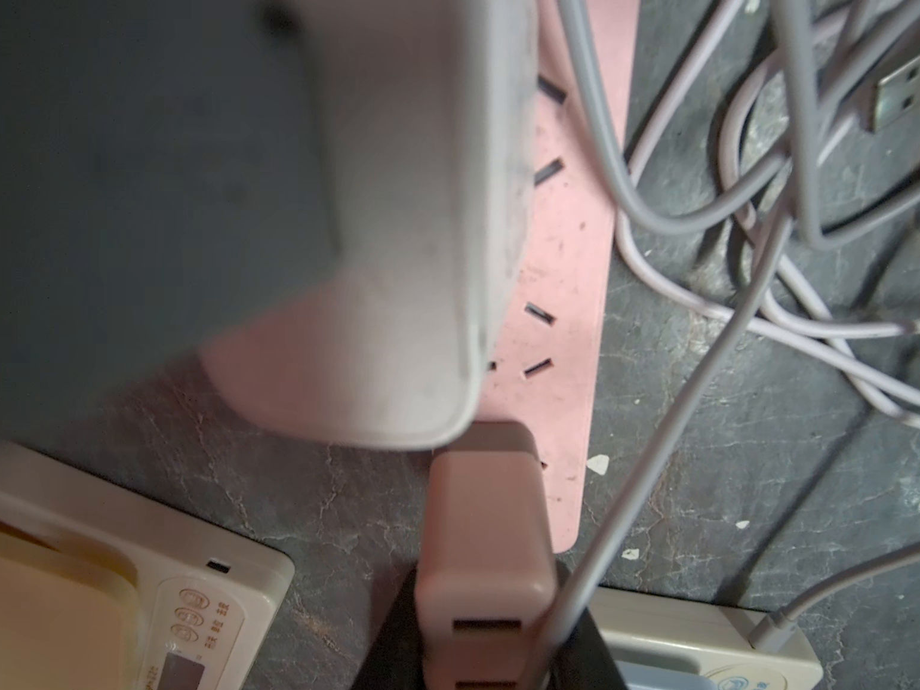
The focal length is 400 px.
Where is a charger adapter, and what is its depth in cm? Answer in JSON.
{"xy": [482, 516], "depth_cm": 8.1}
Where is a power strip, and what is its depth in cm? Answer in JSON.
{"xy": [560, 311], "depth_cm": 9.3}
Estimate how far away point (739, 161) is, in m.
0.101
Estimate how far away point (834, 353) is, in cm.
12.0
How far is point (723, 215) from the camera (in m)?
0.097
